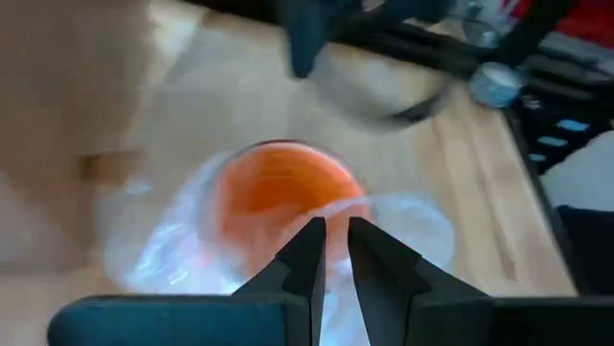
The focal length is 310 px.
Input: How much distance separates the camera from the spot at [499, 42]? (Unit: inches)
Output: approximately 17 in
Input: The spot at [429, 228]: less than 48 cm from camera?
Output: yes
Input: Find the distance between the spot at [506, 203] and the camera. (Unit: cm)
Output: approximately 34 cm
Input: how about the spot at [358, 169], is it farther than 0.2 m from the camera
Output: yes
